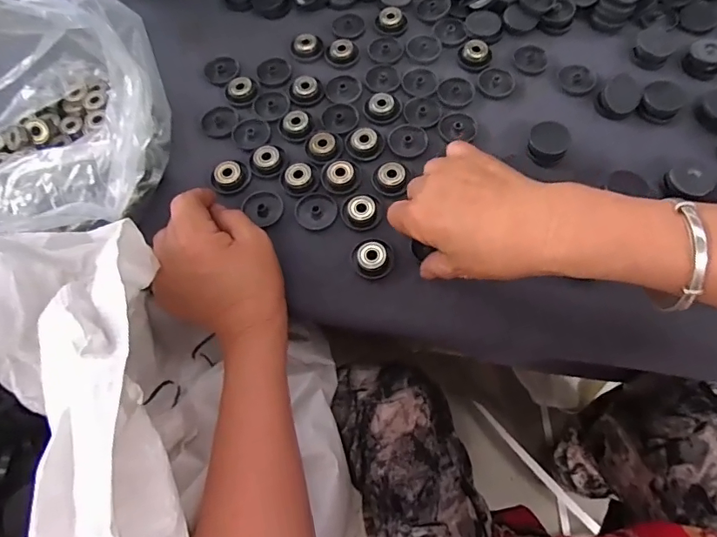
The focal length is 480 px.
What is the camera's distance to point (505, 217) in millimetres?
269

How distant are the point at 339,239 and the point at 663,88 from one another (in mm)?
308

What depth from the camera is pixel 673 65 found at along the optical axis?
1.401ft

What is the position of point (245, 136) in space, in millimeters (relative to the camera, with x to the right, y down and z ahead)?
(-100, -118, 432)

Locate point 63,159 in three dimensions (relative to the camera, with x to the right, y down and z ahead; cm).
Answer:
(-23.3, -8.6, 38.8)

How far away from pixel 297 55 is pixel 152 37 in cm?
14.7

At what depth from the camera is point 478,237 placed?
10.88 inches

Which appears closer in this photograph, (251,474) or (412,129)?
(251,474)

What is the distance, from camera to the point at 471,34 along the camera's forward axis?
460 millimetres

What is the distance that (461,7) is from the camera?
1.557ft

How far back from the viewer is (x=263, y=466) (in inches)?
11.30

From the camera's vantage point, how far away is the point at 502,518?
0.488 m

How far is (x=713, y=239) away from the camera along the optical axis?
235 millimetres

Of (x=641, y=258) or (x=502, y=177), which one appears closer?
(x=641, y=258)

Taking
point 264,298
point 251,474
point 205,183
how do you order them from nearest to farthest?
point 251,474, point 264,298, point 205,183

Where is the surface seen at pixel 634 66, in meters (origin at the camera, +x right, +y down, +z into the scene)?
(0.251, -0.183, 0.428)

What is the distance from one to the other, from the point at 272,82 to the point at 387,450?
34.3cm

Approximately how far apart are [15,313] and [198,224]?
117mm

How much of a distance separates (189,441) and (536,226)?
0.272m

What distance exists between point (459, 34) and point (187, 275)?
1.130 feet

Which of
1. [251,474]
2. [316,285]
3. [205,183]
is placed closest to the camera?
[251,474]

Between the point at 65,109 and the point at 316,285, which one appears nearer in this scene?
the point at 316,285

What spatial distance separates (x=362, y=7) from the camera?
484 mm
